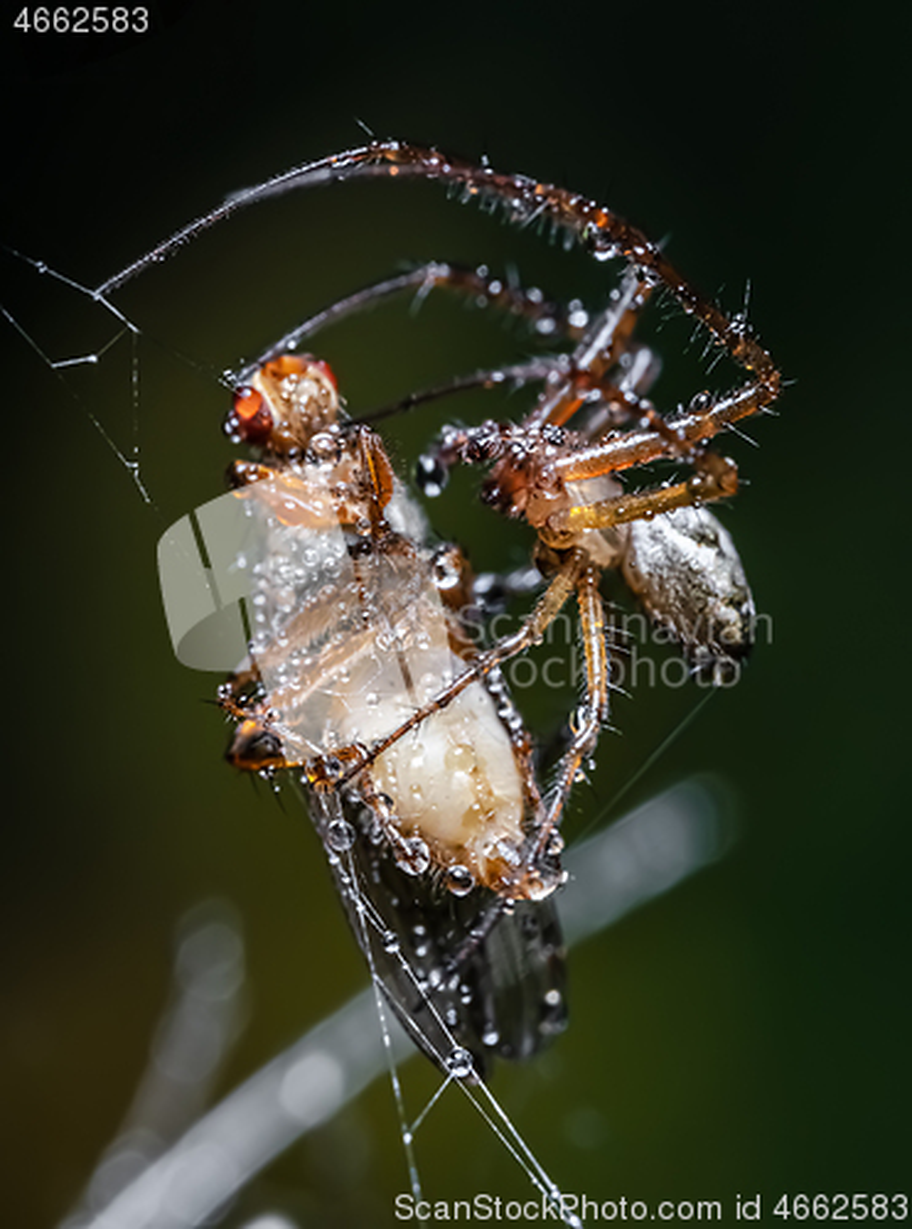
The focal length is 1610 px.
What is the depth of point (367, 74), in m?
0.030
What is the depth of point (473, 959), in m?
0.025
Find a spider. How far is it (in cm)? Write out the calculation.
Pixel: (431, 591)
Edges: (401, 871), (571, 200)
Size in pixels = √((571 - 401)² + (871 - 200)²) = 692 px
Physical size ≈ 1.0 cm
Depth = focal length · physical size / size in pixels = 1610 · 1.0 / 692 = 2.3 cm
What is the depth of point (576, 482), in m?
0.025
